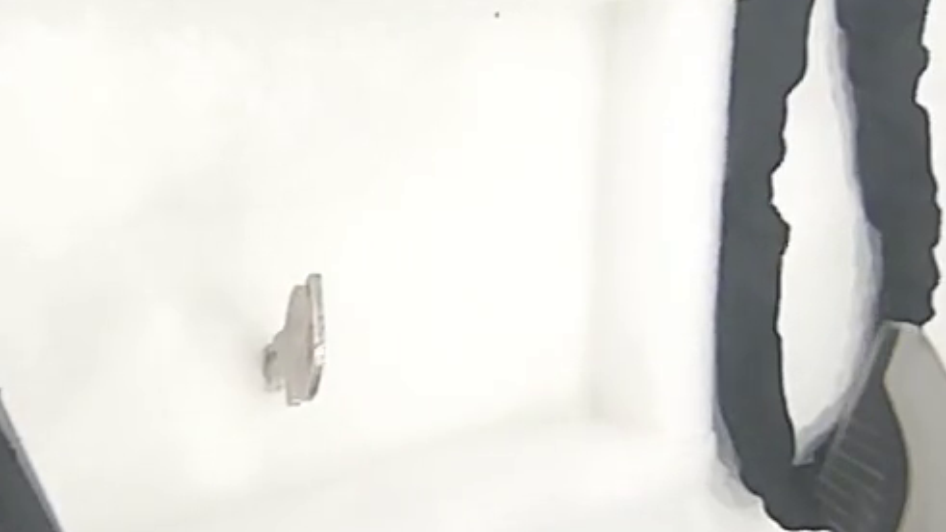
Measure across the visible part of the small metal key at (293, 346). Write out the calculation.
Actual span: about 2.8 cm
Opposite edges: (293, 288), (293, 405)
Span in pixels = 405 - 288 = 117 px
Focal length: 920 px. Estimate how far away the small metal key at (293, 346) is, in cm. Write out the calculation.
Depth = focal length * actual span / span in pixels = 920 * 2.8 / 117 = 22.0 cm
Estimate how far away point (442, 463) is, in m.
0.247
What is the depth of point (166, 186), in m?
0.194
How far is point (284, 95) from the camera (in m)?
0.203
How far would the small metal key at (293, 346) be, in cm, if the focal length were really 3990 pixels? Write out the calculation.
Depth = focal length * actual span / span in pixels = 3990 * 2.8 / 117 = 95.5 cm
